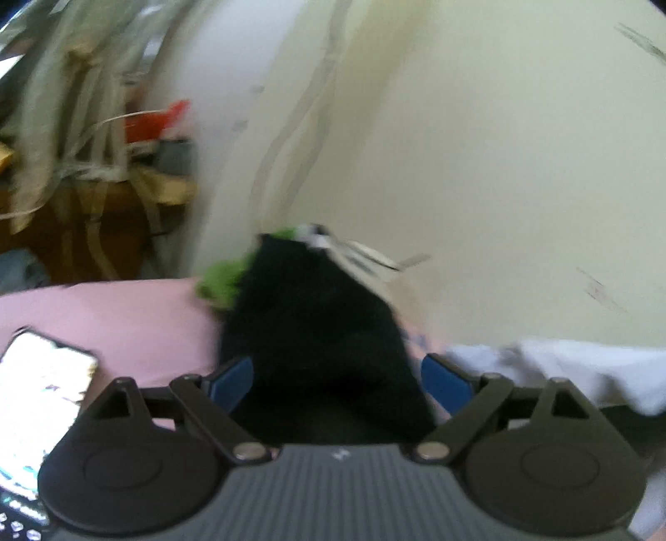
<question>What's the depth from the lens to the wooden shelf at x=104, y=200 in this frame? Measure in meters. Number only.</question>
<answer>0.339</answer>
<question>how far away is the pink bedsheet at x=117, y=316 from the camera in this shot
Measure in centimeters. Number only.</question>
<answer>20.5</answer>
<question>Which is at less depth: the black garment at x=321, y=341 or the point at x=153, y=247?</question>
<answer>black garment at x=321, y=341</answer>
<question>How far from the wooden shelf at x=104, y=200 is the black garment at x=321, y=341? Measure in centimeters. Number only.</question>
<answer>38.5</answer>
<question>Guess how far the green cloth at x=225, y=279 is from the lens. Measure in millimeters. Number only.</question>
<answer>235</answer>
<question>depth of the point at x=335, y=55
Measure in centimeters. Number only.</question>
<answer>44.7</answer>
